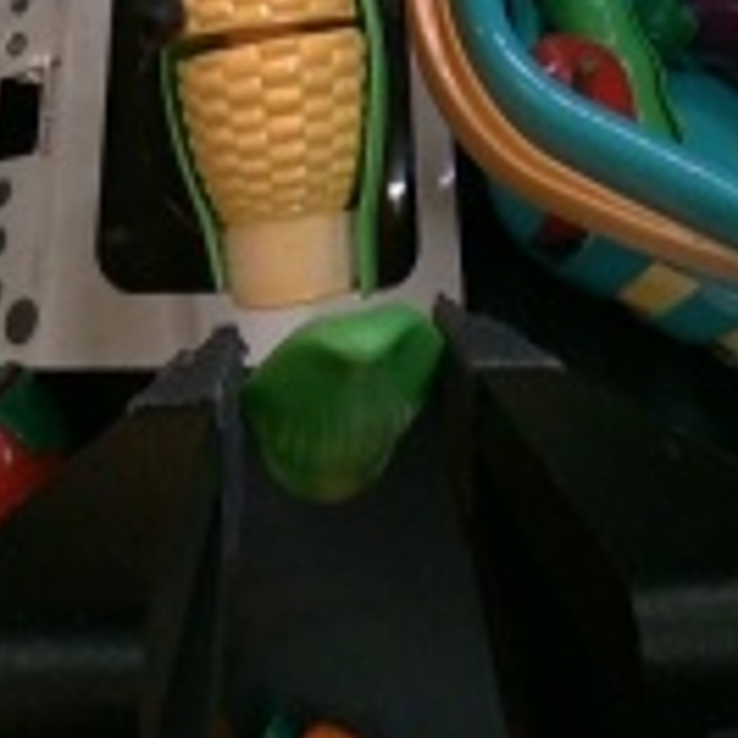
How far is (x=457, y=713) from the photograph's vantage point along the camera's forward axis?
0.308 m

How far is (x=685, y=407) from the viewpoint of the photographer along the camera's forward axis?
344 millimetres

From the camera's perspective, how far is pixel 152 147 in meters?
0.320

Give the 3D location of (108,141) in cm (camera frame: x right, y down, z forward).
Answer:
(-9.9, -6.5, 32.0)

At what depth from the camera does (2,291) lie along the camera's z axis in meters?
0.308

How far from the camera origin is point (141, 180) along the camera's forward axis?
317 millimetres

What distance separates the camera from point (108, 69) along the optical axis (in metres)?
0.326

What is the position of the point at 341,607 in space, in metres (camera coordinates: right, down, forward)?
(-0.010, 0.062, 0.314)

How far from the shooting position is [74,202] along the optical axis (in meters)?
0.313

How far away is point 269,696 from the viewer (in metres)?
0.304

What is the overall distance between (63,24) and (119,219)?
70 mm

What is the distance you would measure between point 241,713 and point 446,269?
135mm

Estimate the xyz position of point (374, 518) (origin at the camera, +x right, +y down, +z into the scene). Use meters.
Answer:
(0.001, 0.040, 0.323)

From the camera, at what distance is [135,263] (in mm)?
309
